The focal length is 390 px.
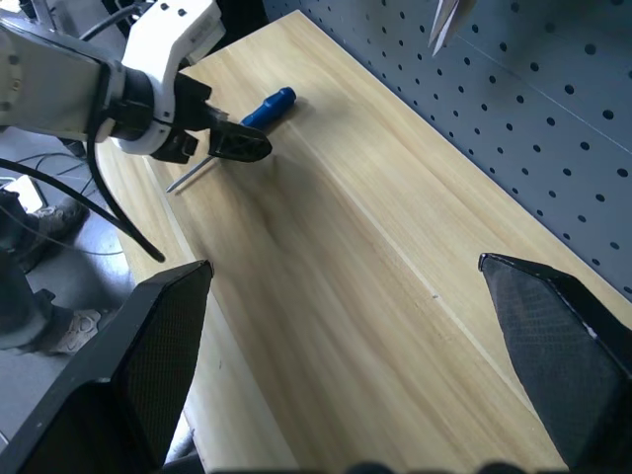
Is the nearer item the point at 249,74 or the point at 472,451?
the point at 472,451

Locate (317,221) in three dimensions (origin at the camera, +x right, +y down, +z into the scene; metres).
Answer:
(0.003, -0.013, 0.312)

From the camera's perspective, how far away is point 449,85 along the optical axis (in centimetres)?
30.1

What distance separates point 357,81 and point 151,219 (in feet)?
0.787

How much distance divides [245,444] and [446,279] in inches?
6.66

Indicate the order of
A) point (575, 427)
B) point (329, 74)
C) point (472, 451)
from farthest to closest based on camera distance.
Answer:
1. point (329, 74)
2. point (472, 451)
3. point (575, 427)

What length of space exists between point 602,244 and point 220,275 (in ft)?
0.872

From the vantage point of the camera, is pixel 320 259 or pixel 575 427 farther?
pixel 320 259

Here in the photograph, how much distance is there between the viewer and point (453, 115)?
1.029 feet

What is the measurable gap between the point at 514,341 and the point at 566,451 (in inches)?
0.93

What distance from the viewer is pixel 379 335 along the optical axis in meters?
0.257

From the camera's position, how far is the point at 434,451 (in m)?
0.220

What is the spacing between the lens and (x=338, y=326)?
26.5 cm

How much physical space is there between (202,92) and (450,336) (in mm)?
247

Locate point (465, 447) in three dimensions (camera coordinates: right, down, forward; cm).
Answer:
(8.6, 11.9, 21.9)

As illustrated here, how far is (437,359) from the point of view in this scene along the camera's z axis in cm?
24.4

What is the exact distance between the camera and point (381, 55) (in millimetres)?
363

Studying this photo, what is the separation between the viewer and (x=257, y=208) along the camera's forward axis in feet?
1.083

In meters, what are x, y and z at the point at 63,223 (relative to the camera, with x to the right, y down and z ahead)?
(-0.772, -0.045, 1.183)

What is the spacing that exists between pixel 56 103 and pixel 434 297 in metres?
0.263

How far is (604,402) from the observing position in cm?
6.1

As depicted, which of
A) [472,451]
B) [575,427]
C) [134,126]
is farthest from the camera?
[134,126]

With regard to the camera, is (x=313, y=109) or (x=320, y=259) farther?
(x=313, y=109)
